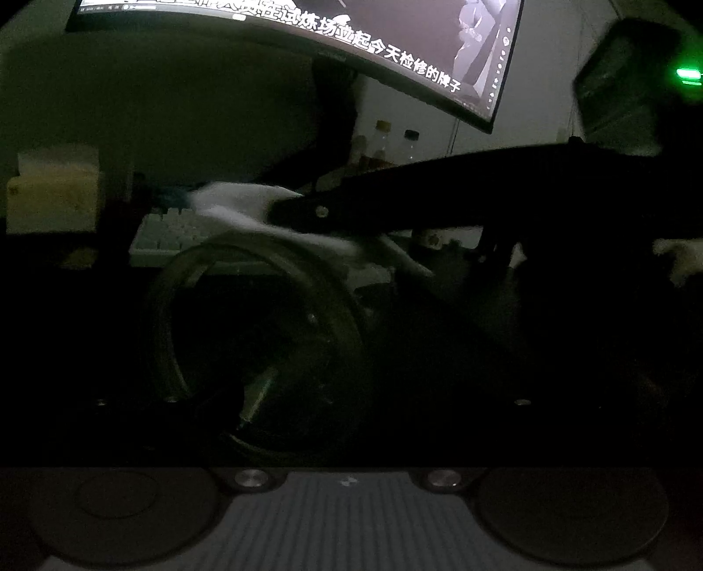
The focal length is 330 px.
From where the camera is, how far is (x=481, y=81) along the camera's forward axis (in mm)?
422

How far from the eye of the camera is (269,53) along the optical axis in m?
0.46

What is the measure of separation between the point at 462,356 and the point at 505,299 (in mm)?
258

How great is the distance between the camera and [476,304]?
1.425ft

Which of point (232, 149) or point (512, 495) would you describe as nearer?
point (512, 495)

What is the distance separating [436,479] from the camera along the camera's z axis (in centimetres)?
6.5

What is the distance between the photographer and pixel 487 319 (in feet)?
1.29

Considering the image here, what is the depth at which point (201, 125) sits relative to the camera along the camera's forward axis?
0.47 meters

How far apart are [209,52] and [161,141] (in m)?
0.18

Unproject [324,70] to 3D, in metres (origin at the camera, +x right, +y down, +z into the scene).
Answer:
(-0.056, -0.412, 0.495)

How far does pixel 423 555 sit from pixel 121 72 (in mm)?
651

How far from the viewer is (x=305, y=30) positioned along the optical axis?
10.68 inches

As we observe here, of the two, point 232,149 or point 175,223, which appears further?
point 232,149

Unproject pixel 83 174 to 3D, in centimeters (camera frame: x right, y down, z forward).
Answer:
(-33.2, -15.4, 28.2)

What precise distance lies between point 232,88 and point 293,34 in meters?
0.26

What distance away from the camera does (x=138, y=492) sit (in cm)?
5.1

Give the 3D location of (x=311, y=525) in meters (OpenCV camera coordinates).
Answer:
(-0.008, 0.041, 0.051)

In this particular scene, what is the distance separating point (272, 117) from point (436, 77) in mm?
298

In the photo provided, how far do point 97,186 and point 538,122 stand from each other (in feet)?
3.62

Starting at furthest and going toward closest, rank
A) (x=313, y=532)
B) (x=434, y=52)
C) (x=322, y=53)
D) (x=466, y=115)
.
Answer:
1. (x=466, y=115)
2. (x=434, y=52)
3. (x=322, y=53)
4. (x=313, y=532)

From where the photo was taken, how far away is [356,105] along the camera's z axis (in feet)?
1.93

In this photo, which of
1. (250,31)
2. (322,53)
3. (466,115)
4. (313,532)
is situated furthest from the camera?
(466,115)
